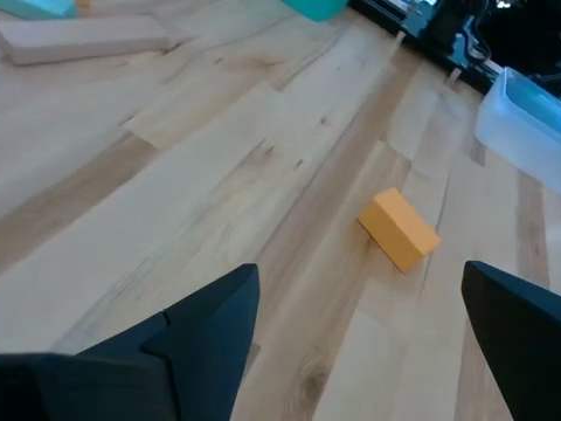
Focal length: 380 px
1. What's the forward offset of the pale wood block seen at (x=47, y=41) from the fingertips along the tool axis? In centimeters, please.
20.7 cm
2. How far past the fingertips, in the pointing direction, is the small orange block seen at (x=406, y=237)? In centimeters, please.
16.9 cm
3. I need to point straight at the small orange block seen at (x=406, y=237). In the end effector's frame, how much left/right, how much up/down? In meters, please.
Right: 0.051 m, then down: 0.060 m
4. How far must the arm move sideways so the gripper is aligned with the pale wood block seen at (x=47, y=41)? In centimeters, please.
Left: 21.7 cm
